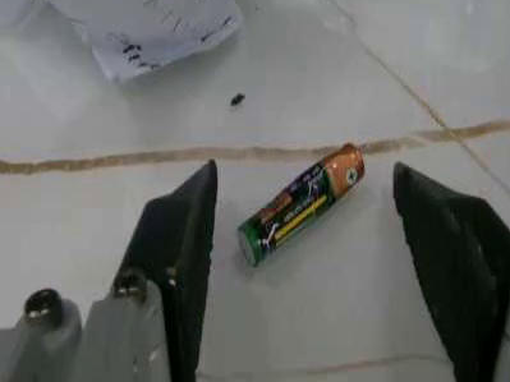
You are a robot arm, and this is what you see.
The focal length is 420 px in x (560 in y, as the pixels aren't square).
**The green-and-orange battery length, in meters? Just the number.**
0.048

